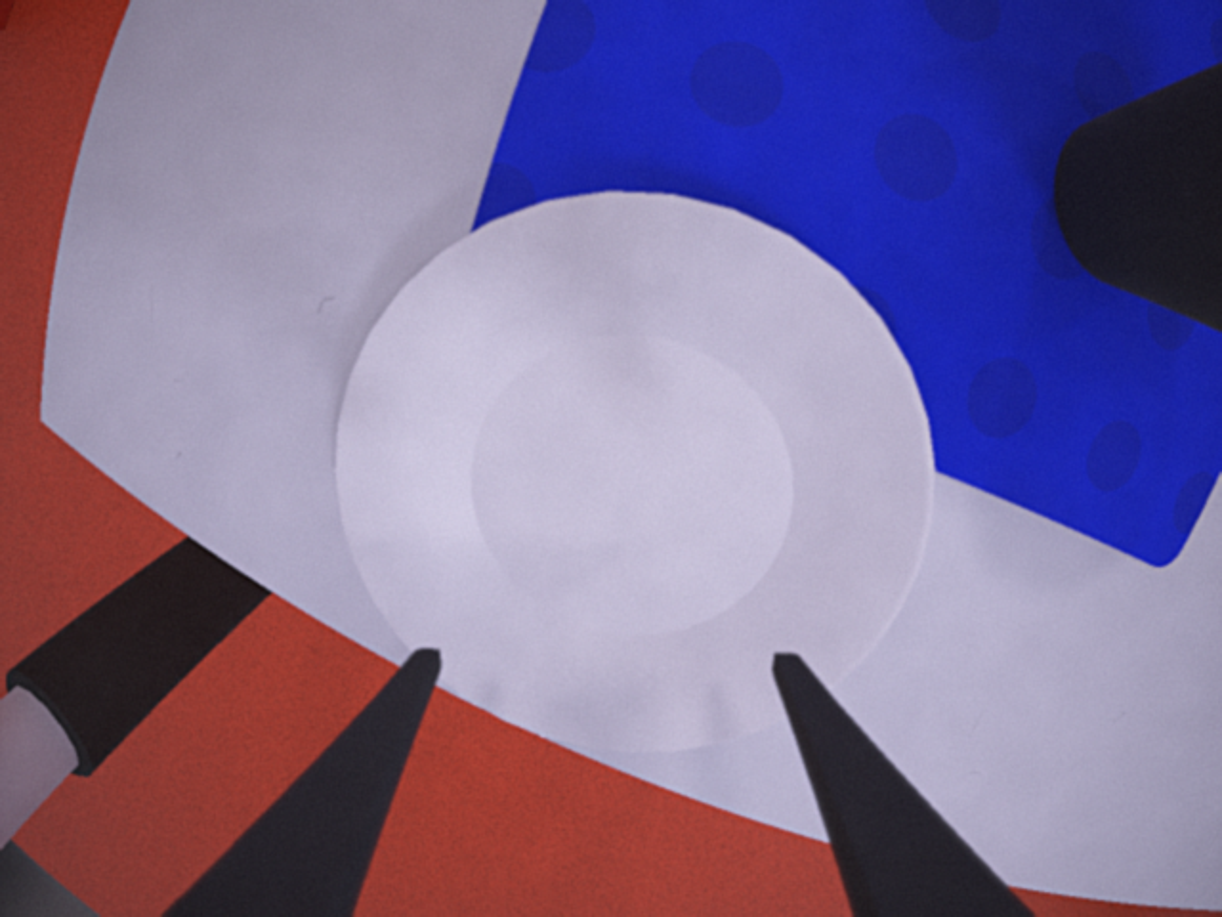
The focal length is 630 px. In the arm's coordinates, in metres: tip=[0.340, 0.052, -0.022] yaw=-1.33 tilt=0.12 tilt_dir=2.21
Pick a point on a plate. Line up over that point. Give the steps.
Plate: at (634, 470)
Going straight down, the gripper lands at: (637, 506)
Error right in the picture ≈ -0.001 m
Error up in the picture ≈ 0.010 m
Picture right, in the arm's axes = (cos(yaw), sin(yaw)) = (cos(-1.33), sin(-1.33)) = (0.238, -0.971)
Picture up, in the arm's axes = (-sin(yaw), cos(yaw)) = (0.971, 0.238)
Move = error right · picture right + error up · picture up = -0.001 · (0.238, -0.971) + 0.010 · (0.971, 0.238) = (0.009, 0.003) m
Goal = tip + move = (0.340, 0.052) + (0.009, 0.003) = (0.349, 0.055) m
Length of the move = √(0.009² + 0.003²) = 0.009 m
Lined up before moving (within 0.02 m)? 0.009 < 0.02, so yes
